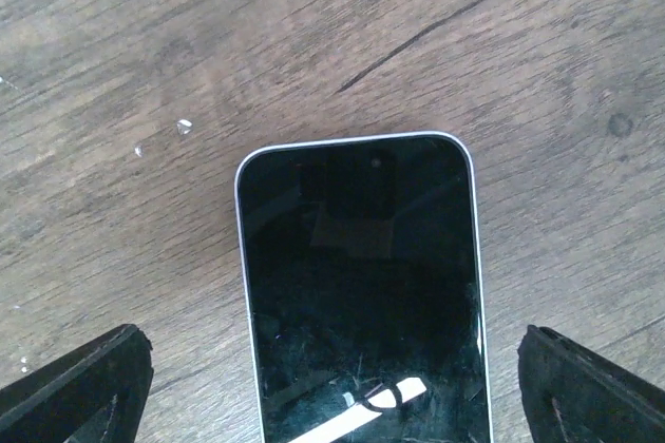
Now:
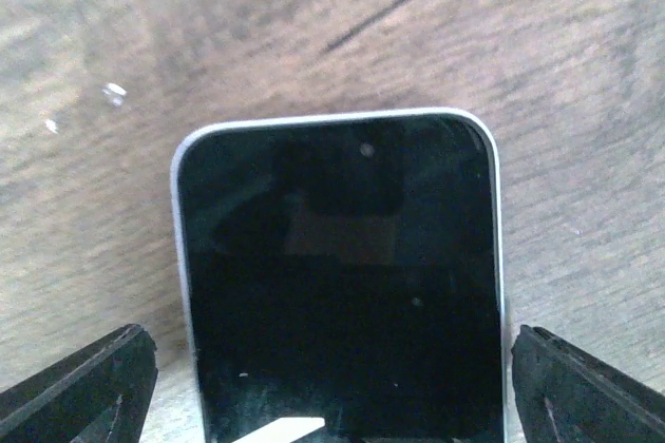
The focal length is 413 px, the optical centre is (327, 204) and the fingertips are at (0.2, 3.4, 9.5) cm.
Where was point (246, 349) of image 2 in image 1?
[288, 314]
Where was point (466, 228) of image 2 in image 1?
[449, 222]
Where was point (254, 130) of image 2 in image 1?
[293, 150]
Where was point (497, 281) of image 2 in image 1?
[476, 260]
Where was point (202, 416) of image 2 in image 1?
[256, 365]
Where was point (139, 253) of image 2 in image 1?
[203, 245]
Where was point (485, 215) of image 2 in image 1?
[464, 211]
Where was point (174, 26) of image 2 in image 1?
[228, 76]
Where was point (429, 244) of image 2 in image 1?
[419, 237]
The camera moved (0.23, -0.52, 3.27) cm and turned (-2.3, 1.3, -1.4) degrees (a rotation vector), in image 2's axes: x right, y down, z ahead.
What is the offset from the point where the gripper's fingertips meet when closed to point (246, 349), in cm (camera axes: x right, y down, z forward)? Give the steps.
Same point in image 1: (288, 314)
Lens distortion: small
Without the rotation = (288, 314) rotated by (2.3, -1.3, 1.4) degrees = (276, 296)
Parallax in y = 296 - 349 = -53 px
Pixels from centre = 296 - 204 = 92 px
Depth = (focal length * move down - pixels from centre * move ahead) / parallax = (413 * (-0.52) - 92 * 3.27) / (-53) = (-214.76 - 300.84) / (-53) = -515.6 / (-53) = 9.7 cm
Right of the camera = (x - centre x) * depth / focal length = (246 - 327) * 9.7 / 413 = -1.9 cm
Down from the camera = (y - centre y) * depth / focal length = (349 - 204) * 9.7 / 413 = 3.4 cm
From the fingertips = (right, down, depth) - fingertips = (-1.9, 3.4, 9.7) - (0.2, 3.4, 9.5) = (-2.1, 0.0, 0.2) cm
Is that point where the fingertips would close? maybe
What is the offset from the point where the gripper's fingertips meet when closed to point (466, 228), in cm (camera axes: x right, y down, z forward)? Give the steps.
Same point in image 1: (449, 222)
Lens distortion: small
Without the rotation = (449, 222) rotated by (2.3, -1.3, 1.4) degrees = (438, 208)
Parallax in x = 438 - 466 = -28 px
Pixels from centre = 438 - 327 = 111 px
Depth = (focal length * move right - pixels from centre * move ahead) / parallax = (413 * 0.23 - 111 * 3.27) / (-28) = (94.99 - 362.97) / (-28) = -267.98 / (-28) = 9.6 cm
Right of the camera = (x - centre x) * depth / focal length = (466 - 327) * 9.6 / 413 = 3.2 cm
Down from the camera = (y - centre y) * depth / focal length = (228 - 204) * 9.6 / 413 = 0.6 cm
From the fingertips = (right, down, depth) - fingertips = (3.2, 0.6, 9.6) - (0.2, 3.4, 9.5) = (3.0, -2.8, 0.1) cm
Is that point where the fingertips would close? no
